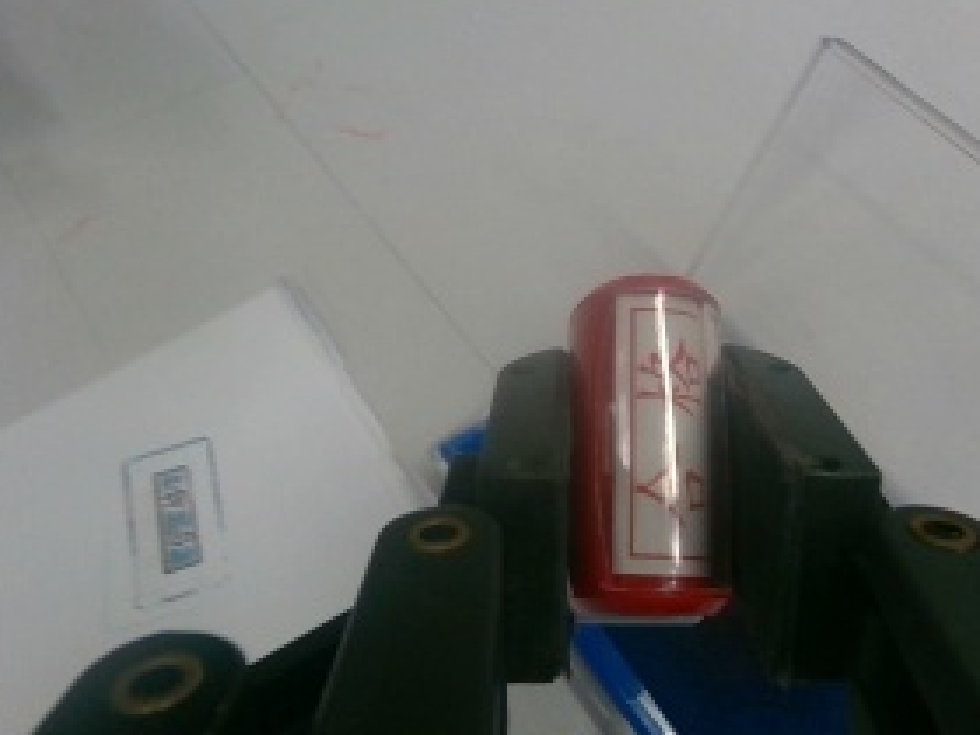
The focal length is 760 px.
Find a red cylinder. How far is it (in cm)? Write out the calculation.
Location: (642, 442)
Endpoints: (651, 278), (651, 621)
Apparent span = 621 − 278 = 343 px
Actual span ≈ 4.2 cm
Depth = focal length × actual span ÷ apparent span = 760 × 4.2 ÷ 343 = 9.3 cm
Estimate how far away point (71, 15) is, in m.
0.31
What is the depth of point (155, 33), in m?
0.30
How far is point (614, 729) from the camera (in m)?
0.18
